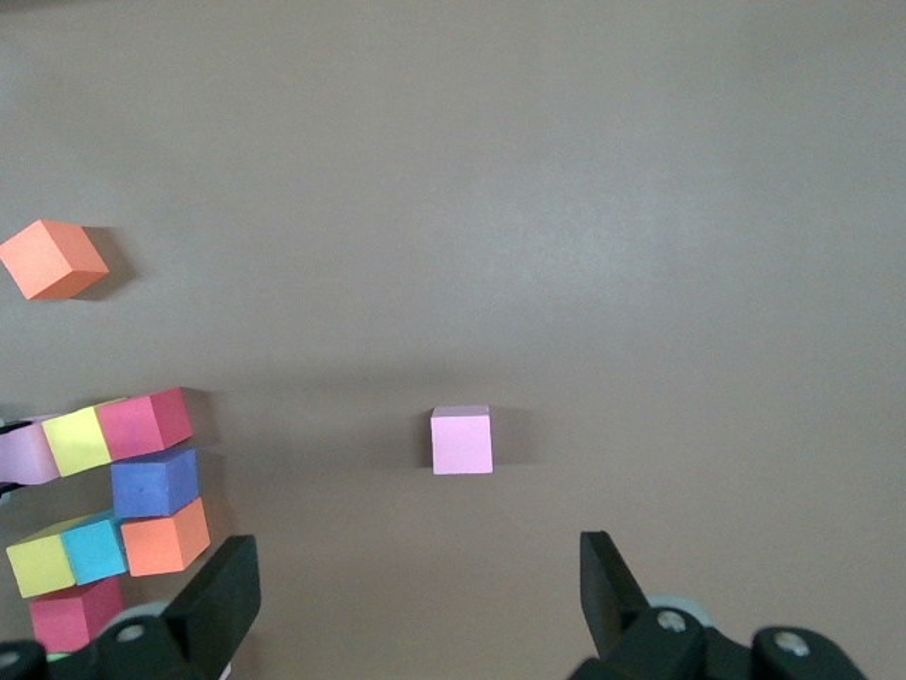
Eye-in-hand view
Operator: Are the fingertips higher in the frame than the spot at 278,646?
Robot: Yes.
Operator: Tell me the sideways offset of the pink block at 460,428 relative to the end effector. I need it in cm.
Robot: 1.9 centimeters to the right.
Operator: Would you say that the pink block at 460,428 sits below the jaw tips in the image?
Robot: No.
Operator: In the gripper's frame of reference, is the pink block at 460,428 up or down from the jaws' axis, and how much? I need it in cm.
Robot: It's 7.2 centimeters down in the gripper's frame.
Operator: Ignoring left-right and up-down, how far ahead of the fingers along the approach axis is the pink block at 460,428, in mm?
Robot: 384 millimeters more.
